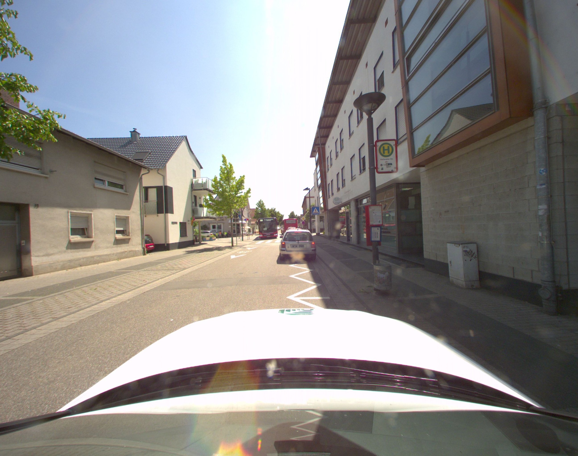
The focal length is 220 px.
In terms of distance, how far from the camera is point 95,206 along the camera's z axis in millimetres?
11152

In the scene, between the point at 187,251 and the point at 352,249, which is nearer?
the point at 352,249

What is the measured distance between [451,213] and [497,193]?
1.27m

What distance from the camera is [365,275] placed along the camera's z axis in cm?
650

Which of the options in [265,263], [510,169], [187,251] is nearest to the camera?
[510,169]

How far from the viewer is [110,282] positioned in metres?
7.27

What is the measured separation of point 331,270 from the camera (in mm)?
7553

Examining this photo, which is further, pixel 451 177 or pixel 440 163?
pixel 440 163

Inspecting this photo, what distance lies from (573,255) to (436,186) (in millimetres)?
3087

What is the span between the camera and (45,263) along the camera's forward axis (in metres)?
8.79

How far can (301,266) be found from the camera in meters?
8.52

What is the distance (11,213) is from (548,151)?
1532cm

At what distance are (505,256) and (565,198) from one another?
1.27m

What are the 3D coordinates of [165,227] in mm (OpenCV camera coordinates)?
(-10563, 61, 17915)

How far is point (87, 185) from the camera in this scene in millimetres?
10726

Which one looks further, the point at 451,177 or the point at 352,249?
the point at 352,249

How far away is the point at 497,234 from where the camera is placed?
429 cm

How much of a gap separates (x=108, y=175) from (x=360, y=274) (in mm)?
14380

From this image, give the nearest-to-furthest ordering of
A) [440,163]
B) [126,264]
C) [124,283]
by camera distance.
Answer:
[440,163] → [124,283] → [126,264]

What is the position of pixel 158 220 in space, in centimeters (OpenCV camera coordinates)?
(-1116, -47, 1790)

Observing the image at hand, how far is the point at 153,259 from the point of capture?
1281 centimetres

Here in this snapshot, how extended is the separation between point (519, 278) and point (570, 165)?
6.37 feet

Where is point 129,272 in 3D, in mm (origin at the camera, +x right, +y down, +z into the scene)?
(-6694, 1852, 8861)
